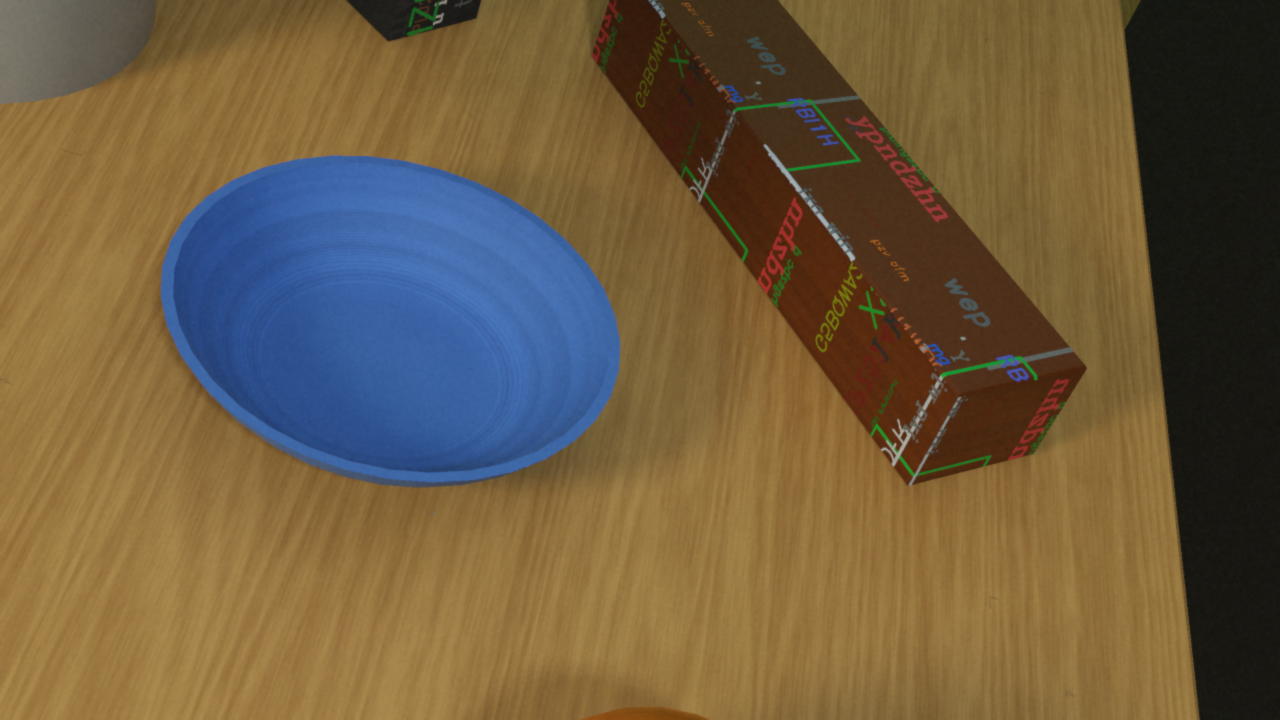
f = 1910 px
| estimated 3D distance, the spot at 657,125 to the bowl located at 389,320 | 13.5cm |
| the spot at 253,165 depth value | 55.3cm |
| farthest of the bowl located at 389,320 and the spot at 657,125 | the spot at 657,125 |
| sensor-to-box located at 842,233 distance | 54.5cm |
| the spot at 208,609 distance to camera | 43.9cm |
